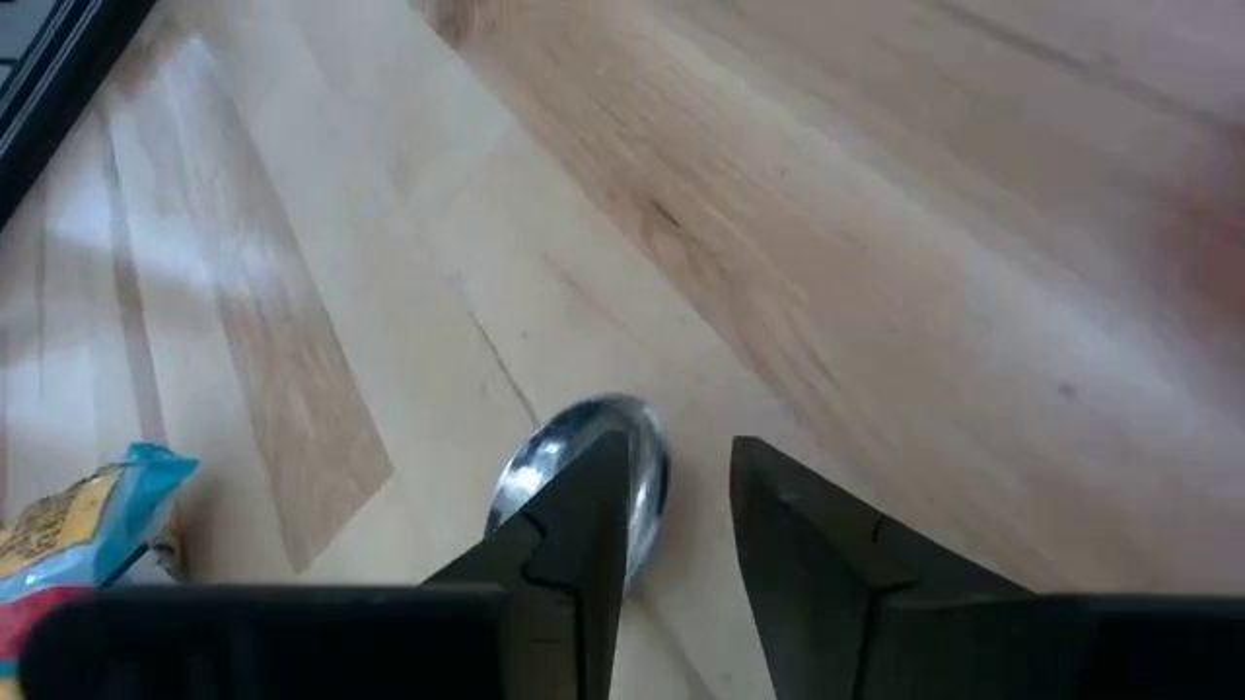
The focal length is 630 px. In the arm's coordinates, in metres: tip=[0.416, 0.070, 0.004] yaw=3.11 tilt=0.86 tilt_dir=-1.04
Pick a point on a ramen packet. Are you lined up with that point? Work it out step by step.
Ramen packet: at (88, 541)
Going straight down, the gripper lands at: (720, 470)
Gap right in the image ≈ -0.172 m
Gap up in the image ≈ -0.011 m
Image right, in the arm's axes = (cos(yaw), sin(yaw)) = (cos(3.11), sin(3.11)) = (-1.000, 0.032)
Image up, in the arm's axes = (-sin(yaw), cos(yaw)) = (-0.032, -1.000)
Move = gap right × image right + gap up × image up = -0.172 × (-1.000, 0.032) + (-0.011) × (-0.032, -1.000) = (0.172, 0.005) m
Target = tip + move = (0.416, 0.070) + (0.172, 0.005) = (0.588, 0.075) m
Length of the move = √(0.172² + 0.005²) = 0.172 m
Lined up (within 0.02 m)? 0.172 ≥ 0.02, so no
